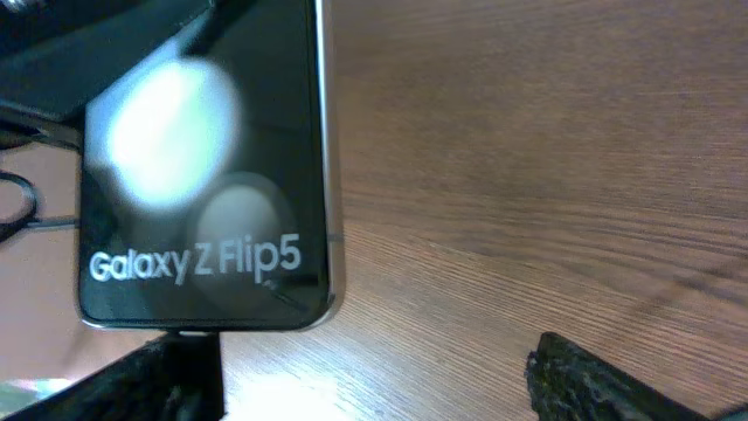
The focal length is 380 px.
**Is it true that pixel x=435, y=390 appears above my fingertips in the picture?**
No.

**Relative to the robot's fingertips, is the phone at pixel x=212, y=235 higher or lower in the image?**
Higher.

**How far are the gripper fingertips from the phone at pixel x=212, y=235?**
1.8in.

